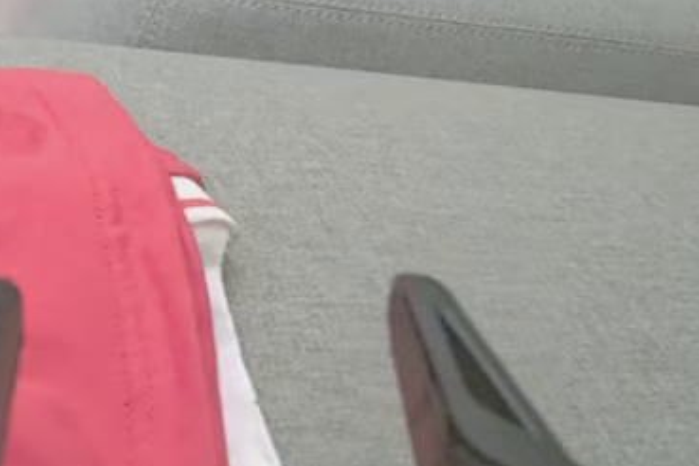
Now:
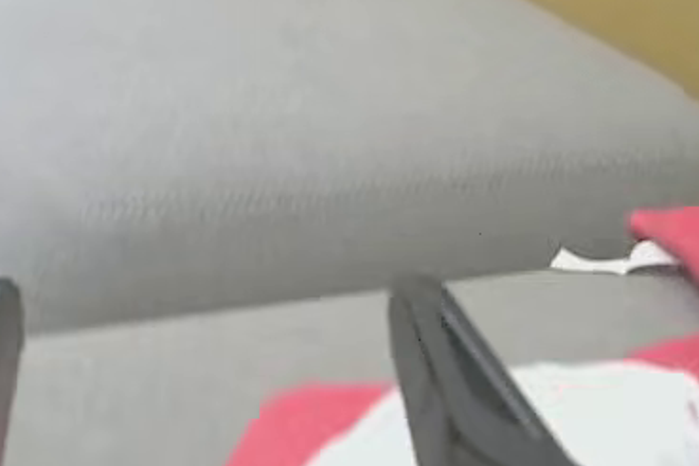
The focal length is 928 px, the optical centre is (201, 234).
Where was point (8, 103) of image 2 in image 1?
out of view
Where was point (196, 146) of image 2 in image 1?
out of view
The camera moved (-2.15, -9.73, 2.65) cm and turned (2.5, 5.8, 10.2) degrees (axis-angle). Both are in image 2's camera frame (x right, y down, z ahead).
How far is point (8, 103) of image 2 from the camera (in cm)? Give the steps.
Same point in image 1: out of view, so can't triangulate
Depth ≈ 60.1 cm
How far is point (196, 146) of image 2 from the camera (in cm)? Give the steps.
Same point in image 1: out of view, so can't triangulate
Depth ≈ 54.8 cm
